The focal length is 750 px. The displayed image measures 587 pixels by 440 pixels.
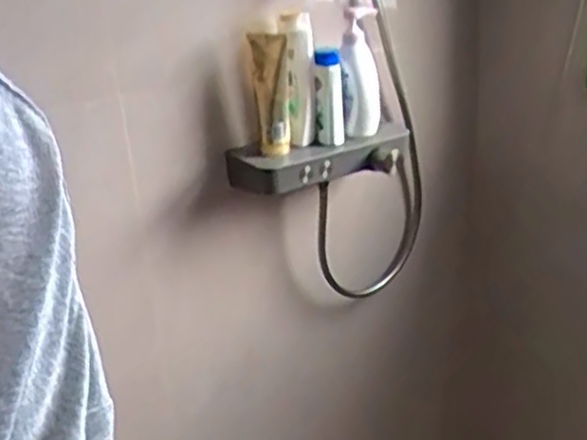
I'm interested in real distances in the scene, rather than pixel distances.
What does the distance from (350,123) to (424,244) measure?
1.883 feet

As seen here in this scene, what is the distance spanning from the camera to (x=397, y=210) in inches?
57.71

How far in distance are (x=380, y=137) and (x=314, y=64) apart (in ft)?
0.600

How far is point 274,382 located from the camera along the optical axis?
1766mm

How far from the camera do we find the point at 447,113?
1.605 meters

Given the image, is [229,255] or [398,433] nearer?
[229,255]

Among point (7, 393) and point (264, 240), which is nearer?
point (7, 393)

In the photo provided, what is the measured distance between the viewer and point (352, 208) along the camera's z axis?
52.38 inches

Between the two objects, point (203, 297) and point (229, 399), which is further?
point (229, 399)

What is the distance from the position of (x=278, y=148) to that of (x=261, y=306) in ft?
1.314

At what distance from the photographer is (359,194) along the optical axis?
4.313 feet

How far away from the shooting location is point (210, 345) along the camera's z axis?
157.8 centimetres

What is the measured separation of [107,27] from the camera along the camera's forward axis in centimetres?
120.4

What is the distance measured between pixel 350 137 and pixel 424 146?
443mm

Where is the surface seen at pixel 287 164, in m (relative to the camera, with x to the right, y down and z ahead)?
(-0.009, -0.093, 1.248)

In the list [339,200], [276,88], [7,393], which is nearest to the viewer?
[7,393]

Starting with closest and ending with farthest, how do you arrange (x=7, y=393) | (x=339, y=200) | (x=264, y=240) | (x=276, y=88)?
(x=7, y=393) → (x=276, y=88) → (x=339, y=200) → (x=264, y=240)

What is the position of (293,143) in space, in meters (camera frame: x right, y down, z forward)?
(0.000, -0.128, 1.254)

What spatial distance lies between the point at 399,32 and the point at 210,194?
62.5 centimetres

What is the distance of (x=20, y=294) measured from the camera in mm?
216

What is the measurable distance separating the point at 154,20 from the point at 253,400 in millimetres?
949

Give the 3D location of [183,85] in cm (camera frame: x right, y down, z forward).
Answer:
(-18.2, -22.2, 123.4)

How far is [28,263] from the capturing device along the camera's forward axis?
0.718ft
